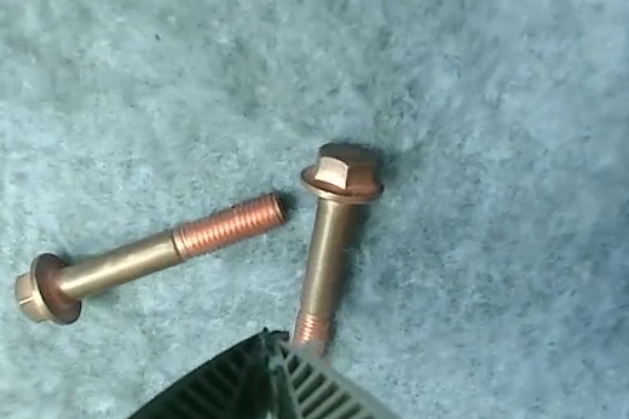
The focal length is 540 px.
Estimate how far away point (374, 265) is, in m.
0.152
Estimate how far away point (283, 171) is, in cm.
14.1
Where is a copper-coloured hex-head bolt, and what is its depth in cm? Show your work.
Location: (51, 292)
Opposite edges: (16, 298), (256, 236)
Apparent size = √((256 − 16)² + (298 − 236)²) = 248 px
Physical size ≈ 6.5 cm
Depth = focal length × physical size / apparent size = 540 × 6.5 / 248 = 14.2 cm
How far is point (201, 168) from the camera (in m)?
0.142
